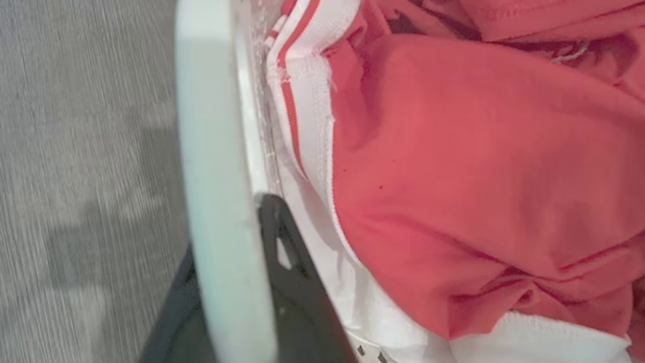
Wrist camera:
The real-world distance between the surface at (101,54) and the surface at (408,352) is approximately 30.6 centimeters.
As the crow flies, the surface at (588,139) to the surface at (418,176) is 6.3 centimeters.
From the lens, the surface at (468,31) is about 17.9 centimeters away.
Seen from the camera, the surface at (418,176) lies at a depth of 17.4 centimeters.
